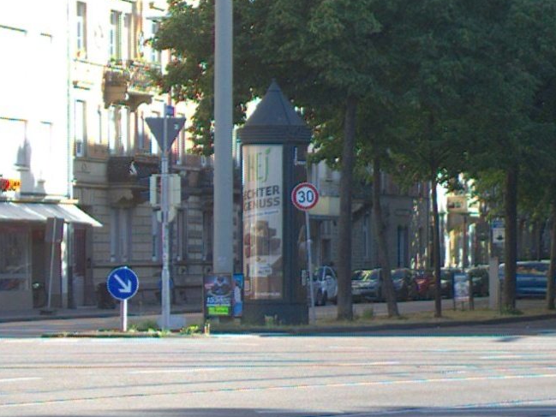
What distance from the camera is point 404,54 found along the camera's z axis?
68.6m

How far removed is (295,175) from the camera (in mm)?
65096

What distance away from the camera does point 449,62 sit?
2691 inches

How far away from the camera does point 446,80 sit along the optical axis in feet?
225

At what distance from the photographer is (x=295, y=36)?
68.3 meters

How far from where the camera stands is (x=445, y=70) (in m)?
68.4

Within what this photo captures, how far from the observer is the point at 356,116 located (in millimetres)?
74995

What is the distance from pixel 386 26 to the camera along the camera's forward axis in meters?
67.1

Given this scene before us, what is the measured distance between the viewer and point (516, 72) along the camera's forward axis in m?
69.3
